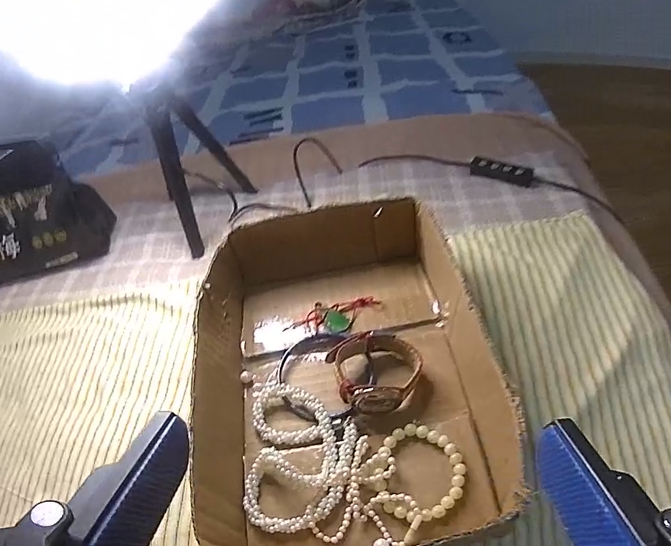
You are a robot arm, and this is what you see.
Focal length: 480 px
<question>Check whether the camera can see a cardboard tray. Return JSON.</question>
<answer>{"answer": true}</answer>
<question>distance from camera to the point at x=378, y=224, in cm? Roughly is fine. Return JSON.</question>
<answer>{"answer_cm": 39}</answer>
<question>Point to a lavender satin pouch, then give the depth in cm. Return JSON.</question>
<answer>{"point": null, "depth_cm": null}</answer>
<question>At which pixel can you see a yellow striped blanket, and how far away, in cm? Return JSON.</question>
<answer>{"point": [29, 397], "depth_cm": 38}</answer>
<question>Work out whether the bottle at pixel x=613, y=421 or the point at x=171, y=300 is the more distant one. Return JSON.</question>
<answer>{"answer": null}</answer>
